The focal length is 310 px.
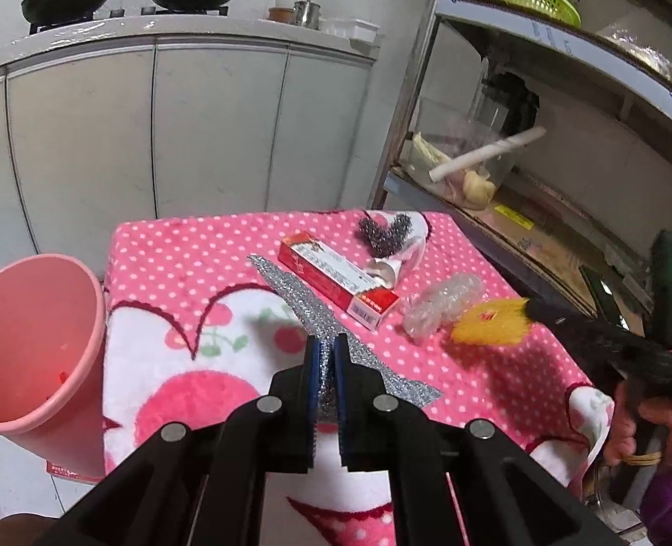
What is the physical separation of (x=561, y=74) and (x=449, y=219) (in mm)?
572

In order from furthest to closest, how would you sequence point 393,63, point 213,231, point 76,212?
point 393,63, point 76,212, point 213,231

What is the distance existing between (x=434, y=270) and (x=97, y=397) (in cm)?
42.1

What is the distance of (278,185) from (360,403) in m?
1.058

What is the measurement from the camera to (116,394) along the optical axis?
176mm

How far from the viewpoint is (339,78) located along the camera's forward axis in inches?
36.03

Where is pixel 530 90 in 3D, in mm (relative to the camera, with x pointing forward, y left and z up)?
(624, -549, 502)

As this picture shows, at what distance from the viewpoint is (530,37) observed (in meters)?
0.308

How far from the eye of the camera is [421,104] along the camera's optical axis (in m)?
0.510

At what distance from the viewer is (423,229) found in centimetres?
47.5

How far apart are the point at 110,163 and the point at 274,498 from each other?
811 millimetres

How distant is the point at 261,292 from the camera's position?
0.305 metres

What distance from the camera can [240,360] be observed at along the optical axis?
0.791 ft

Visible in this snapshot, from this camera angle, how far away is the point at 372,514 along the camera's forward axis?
16.4cm

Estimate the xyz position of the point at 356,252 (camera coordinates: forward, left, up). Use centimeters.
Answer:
(39.7, -2.7, 2.6)

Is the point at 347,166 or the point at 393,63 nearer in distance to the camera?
the point at 393,63

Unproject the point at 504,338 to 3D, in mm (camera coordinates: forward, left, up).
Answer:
(236, -146, -57)

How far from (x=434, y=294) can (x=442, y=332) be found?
0.052 meters

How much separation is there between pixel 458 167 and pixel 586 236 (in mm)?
470

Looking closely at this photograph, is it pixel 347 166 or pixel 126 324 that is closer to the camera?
pixel 126 324

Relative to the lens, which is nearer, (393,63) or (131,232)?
(131,232)

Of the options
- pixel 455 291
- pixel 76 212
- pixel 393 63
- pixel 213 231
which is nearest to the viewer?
pixel 455 291

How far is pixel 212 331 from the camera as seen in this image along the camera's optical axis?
25.3 centimetres
